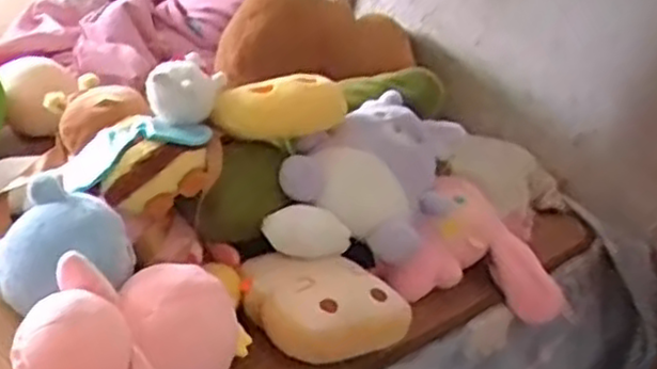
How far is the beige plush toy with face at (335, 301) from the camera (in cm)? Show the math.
Edge pixels: (241, 306), (412, 314)
Actual size ≈ 19.1 cm
Size in pixels = sqrt((412 - 241)^2 + (314 - 306)^2) = 171 px
Focal length ≈ 800 px
Distance from the camera = focal length * actual size / size in pixels = 800 * 19.1 / 171 = 89.4 cm
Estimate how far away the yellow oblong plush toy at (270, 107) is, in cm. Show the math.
Edge pixels: (213, 123), (344, 95)
Actual size ≈ 16.0 cm
Size in pixels = sqrt((344 - 213)^2 + (123 - 95)^2) = 134 px
Distance from the camera = focal length * actual size / size in pixels = 800 * 16.0 / 134 = 95.5 cm
